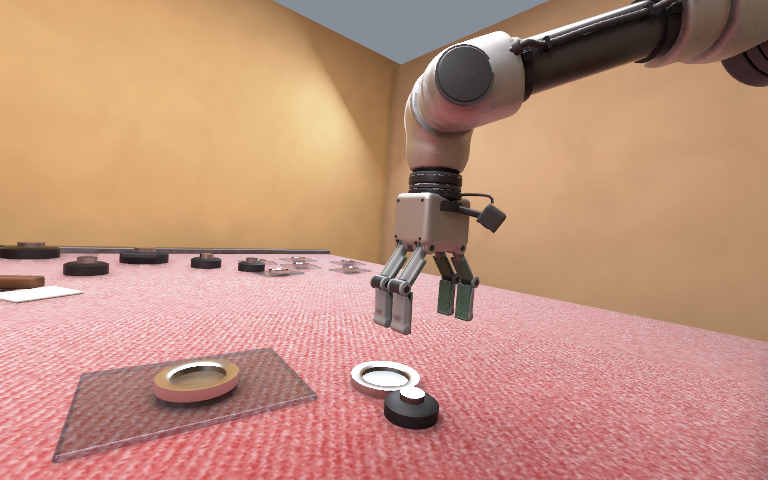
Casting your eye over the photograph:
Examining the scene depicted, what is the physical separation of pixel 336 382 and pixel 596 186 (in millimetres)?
1930

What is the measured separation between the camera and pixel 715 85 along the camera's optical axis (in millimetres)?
1567

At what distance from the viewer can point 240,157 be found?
7.748ft

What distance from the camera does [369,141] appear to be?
3065 mm

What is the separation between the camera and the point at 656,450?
407 mm

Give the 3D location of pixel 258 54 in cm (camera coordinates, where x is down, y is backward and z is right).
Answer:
(-126.6, -238.7, -85.6)

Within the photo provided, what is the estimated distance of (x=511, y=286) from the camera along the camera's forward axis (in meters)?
2.271

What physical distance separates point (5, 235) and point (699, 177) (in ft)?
10.721

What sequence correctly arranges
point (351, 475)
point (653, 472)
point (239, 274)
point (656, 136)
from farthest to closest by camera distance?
point (656, 136) → point (239, 274) → point (653, 472) → point (351, 475)

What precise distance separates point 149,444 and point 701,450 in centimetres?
61.6

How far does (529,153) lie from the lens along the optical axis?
7.240ft

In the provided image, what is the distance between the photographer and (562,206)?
6.715 ft

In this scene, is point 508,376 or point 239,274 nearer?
point 508,376

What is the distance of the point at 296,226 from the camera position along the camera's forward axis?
267.1 centimetres

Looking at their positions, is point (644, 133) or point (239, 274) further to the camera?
point (644, 133)

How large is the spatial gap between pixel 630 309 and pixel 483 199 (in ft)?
3.537

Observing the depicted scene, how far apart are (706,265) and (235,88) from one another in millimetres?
2771

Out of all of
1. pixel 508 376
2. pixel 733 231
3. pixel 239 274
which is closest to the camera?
pixel 508 376

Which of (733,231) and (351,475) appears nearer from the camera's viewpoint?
(351,475)

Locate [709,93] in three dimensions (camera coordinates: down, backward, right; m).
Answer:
(-0.662, -1.581, 1.471)

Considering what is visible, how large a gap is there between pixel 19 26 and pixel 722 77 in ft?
10.628

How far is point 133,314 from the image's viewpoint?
78.1 centimetres

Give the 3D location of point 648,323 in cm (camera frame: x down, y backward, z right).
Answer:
(25.5, -106.9, 80.8)
